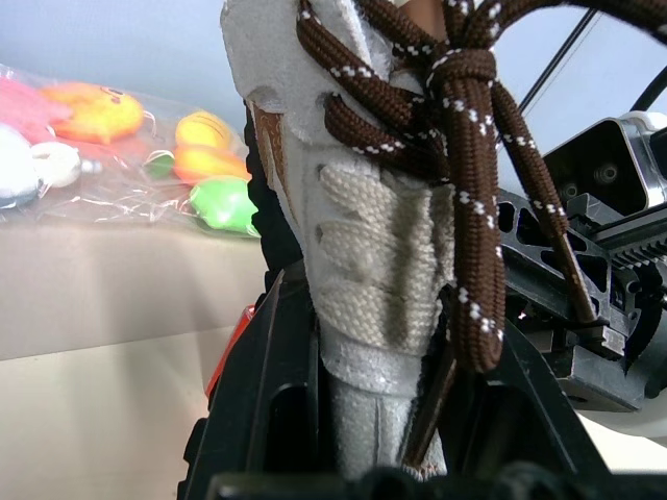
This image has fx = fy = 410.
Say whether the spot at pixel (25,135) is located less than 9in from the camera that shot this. No
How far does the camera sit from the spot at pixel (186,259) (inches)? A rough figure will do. Depth: 15in.
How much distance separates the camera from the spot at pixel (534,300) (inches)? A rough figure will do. I'd say 4in.
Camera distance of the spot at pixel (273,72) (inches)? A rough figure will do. The depth is 3in.
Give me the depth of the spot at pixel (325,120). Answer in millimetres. Approximately 63mm.
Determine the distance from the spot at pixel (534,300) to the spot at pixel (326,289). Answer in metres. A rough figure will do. The distance is about 0.06m.
